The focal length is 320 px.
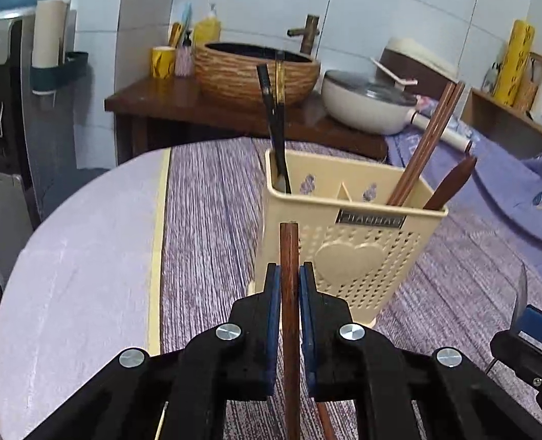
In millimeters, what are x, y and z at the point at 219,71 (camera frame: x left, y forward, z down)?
(138, 737, -378)

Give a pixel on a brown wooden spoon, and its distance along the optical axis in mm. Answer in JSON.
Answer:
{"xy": [453, 182], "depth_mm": 209}

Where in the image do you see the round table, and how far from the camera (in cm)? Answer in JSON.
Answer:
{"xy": [87, 282], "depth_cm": 28.8}

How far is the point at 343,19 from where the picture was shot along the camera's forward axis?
38.11 inches

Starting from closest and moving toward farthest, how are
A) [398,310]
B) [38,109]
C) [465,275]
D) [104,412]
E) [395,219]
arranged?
[104,412], [395,219], [398,310], [465,275], [38,109]

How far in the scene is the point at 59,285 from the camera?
273mm

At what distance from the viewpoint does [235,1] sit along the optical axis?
0.95 m

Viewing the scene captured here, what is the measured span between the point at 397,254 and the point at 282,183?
11.0 cm

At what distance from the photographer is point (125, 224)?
14.42 inches

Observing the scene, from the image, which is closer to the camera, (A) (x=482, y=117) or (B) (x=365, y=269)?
(B) (x=365, y=269)

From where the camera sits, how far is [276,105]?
0.743 ft

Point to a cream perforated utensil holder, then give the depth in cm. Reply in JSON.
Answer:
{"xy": [356, 246], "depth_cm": 23.0}

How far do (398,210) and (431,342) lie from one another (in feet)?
0.62

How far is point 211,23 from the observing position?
949 millimetres

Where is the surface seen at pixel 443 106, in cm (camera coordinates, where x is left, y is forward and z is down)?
(-16.4, 25.1, -10.5)

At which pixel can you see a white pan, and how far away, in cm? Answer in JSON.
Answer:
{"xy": [369, 103], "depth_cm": 72.9}

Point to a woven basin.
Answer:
(251, 79)

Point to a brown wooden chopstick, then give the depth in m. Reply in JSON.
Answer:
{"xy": [290, 256], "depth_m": 0.120}

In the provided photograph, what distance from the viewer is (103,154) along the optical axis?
908 millimetres

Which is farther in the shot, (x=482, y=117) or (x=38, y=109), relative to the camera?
(x=482, y=117)

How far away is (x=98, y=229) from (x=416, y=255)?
0.35m

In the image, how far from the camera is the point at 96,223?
0.36m

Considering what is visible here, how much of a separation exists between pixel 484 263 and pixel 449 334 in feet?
0.62
